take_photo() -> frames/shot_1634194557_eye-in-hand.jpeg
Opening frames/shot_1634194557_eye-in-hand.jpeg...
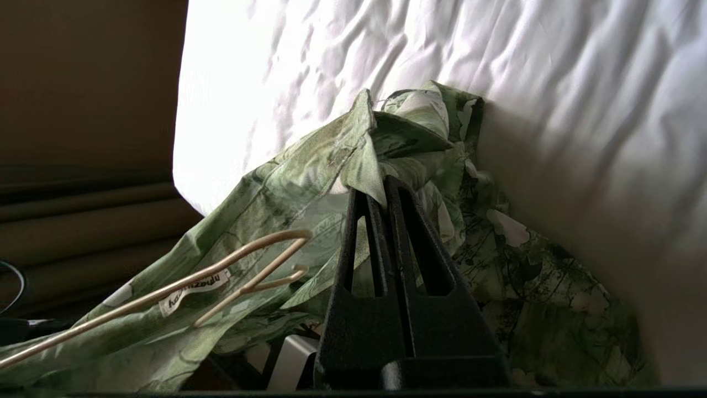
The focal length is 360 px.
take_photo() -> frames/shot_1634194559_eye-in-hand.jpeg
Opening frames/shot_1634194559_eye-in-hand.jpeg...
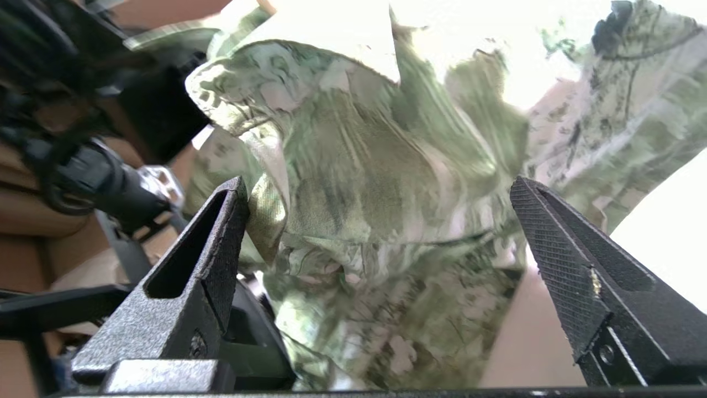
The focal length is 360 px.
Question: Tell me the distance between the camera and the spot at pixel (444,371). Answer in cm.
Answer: 44.5 cm, roughly.

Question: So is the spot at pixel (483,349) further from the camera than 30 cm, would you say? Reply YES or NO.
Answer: YES

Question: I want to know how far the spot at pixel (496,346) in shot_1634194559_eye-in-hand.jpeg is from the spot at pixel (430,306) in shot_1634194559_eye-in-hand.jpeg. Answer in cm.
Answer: Somewhere around 9.3 cm.

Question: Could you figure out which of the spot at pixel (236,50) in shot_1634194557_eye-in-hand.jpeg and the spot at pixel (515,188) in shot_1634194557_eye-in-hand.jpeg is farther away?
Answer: The spot at pixel (236,50) in shot_1634194557_eye-in-hand.jpeg is the farther one.

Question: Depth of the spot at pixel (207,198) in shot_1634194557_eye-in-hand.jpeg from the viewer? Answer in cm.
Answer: Roughly 68.3 cm.

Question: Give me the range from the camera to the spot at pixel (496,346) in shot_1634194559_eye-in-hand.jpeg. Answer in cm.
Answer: 44.5 cm, roughly.

